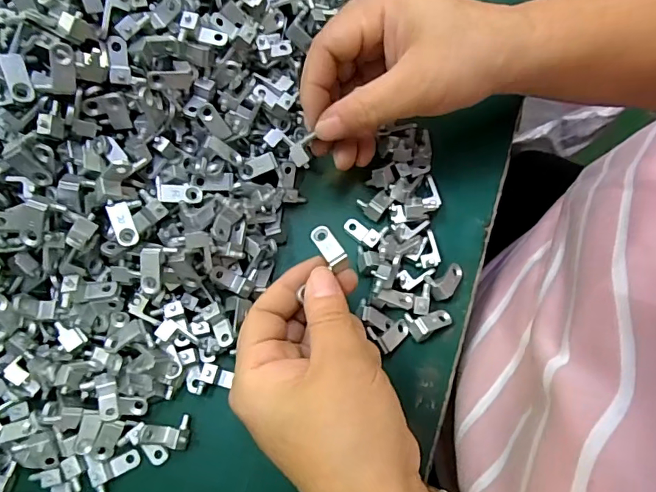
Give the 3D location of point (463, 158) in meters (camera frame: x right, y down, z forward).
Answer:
(0.086, -0.056, 0.305)

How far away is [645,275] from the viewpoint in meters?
0.188

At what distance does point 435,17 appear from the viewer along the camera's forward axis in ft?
0.729

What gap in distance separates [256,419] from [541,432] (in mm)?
118

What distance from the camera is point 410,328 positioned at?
27.1 centimetres

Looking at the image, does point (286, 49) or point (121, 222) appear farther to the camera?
point (286, 49)

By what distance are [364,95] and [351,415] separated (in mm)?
147

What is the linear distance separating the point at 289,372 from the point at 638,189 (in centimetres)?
16.3

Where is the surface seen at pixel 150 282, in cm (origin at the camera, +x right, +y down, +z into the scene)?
(-8.9, 1.8, 24.1)

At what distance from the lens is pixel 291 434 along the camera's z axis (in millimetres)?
188

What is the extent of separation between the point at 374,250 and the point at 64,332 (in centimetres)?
17.0

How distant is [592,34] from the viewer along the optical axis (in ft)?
0.793

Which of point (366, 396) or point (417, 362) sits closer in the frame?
point (366, 396)

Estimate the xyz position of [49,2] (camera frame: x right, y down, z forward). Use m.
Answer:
(-0.128, -0.112, 0.222)

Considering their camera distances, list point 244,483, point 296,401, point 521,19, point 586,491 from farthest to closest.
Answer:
1. point 244,483
2. point 521,19
3. point 296,401
4. point 586,491

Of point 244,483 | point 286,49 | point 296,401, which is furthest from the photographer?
point 286,49

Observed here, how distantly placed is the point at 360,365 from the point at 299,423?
0.109 ft

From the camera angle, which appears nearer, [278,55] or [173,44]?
[173,44]

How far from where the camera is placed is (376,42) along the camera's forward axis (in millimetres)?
233

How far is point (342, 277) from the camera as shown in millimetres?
240

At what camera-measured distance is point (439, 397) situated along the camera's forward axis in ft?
0.873

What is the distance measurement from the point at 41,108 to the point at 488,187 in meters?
0.250

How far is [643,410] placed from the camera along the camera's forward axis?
169mm
